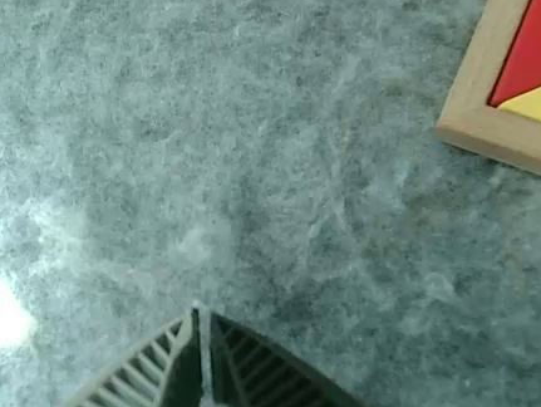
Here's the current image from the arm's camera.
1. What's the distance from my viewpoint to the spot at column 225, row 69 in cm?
About 15.9 cm from the camera.
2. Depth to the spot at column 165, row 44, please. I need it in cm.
The camera is 16.3 cm from the spot at column 165, row 44.
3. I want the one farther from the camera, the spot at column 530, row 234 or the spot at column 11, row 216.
The spot at column 11, row 216 is more distant.
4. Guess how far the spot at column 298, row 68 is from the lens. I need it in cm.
The camera is 15.6 cm from the spot at column 298, row 68.
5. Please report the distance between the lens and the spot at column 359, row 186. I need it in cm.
I'd estimate 14.1 cm.
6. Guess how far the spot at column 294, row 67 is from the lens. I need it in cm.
The depth is 15.6 cm.
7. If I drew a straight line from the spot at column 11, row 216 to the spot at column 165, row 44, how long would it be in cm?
Just about 6.5 cm.
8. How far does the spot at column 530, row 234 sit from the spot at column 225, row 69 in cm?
8.8 cm or so.
